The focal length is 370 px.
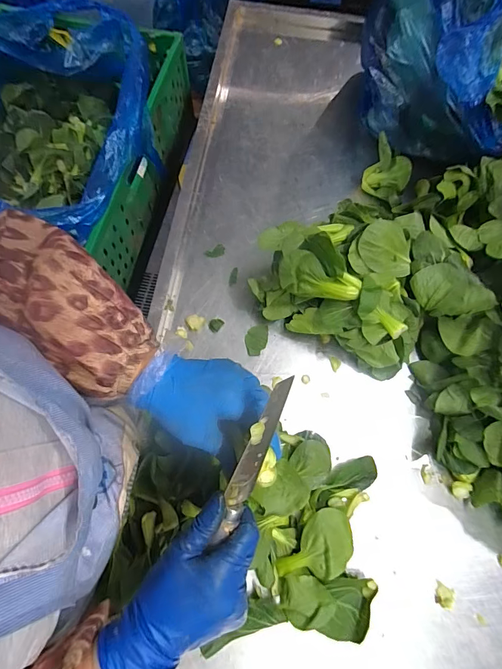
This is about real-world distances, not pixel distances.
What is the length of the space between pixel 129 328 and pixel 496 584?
483 millimetres

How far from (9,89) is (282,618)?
3.201 ft

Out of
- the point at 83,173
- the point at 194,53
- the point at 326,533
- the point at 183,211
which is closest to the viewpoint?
the point at 326,533

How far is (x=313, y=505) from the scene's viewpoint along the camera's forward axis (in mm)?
414

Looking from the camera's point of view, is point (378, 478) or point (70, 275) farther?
point (378, 478)

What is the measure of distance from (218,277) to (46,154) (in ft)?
1.446

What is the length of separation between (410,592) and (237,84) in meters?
0.810

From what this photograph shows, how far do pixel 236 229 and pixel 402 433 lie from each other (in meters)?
0.370

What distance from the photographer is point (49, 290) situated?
288 mm

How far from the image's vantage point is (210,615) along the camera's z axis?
0.853 feet

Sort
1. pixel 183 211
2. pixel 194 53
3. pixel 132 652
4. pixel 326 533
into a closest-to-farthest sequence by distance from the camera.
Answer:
pixel 132 652
pixel 326 533
pixel 183 211
pixel 194 53

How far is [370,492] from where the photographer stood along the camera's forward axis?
0.440 metres

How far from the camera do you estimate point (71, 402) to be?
0.262 m

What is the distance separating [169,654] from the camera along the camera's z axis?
259 millimetres

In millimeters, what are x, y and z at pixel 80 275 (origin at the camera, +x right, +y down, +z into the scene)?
(-141, -49, 304)

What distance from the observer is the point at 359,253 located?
0.444 metres

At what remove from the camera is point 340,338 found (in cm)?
45.7

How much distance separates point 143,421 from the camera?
455 millimetres

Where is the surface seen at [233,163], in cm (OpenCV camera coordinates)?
(-2.9, -28.0, 60.2)

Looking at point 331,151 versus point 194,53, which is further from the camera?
point 194,53

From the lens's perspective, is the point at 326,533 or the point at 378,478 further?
the point at 378,478

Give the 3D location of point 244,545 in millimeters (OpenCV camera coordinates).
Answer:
(-5, 157, 273)

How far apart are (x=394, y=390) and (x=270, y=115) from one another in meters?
0.510
